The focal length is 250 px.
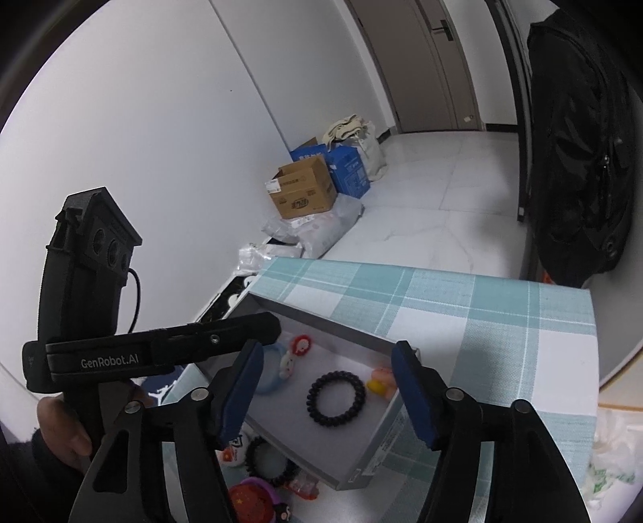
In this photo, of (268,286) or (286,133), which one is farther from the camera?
(286,133)

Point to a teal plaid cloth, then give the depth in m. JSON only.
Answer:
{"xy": [482, 306], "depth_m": 0.205}

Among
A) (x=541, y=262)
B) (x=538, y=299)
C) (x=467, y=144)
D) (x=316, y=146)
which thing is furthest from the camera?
(x=467, y=144)

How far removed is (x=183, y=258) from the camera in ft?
2.971

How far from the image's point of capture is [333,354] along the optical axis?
0.229 meters

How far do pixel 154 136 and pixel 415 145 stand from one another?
1845 millimetres

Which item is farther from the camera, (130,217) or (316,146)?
(316,146)

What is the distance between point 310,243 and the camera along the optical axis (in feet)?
3.407

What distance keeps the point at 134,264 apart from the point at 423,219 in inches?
48.03

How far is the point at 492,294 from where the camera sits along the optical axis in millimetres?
208

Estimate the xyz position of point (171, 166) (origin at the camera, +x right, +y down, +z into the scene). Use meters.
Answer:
(-0.630, -0.452, 0.770)

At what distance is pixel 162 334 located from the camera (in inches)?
3.28

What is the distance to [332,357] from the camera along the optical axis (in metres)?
0.227

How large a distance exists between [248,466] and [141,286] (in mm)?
911

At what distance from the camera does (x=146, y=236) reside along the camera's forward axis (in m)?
0.758

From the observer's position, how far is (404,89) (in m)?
1.716

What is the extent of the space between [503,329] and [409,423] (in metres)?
0.116

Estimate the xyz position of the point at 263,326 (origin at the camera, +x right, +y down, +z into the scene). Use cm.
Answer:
(-3.7, 2.6, 13.3)
